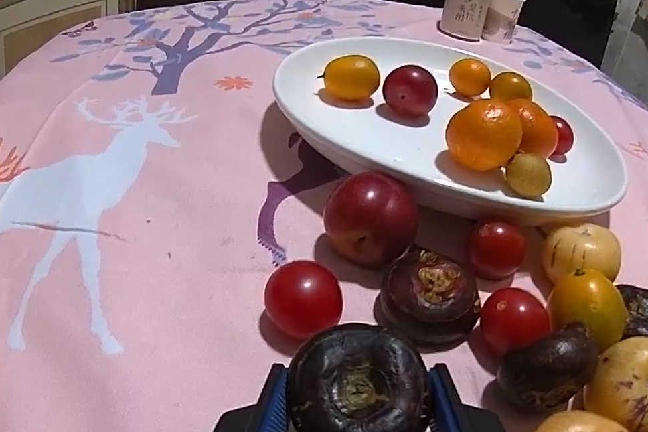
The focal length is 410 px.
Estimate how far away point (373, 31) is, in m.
0.47
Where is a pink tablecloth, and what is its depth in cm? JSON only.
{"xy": [96, 370], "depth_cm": 13.0}
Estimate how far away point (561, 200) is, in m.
0.24
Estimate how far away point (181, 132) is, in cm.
24.7
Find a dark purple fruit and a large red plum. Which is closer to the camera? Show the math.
Dark purple fruit: at (357, 403), depth: about 10.3 cm
Large red plum: at (371, 218), depth: about 16.7 cm
Depths: 10.3 < 16.7
Closer: dark purple fruit
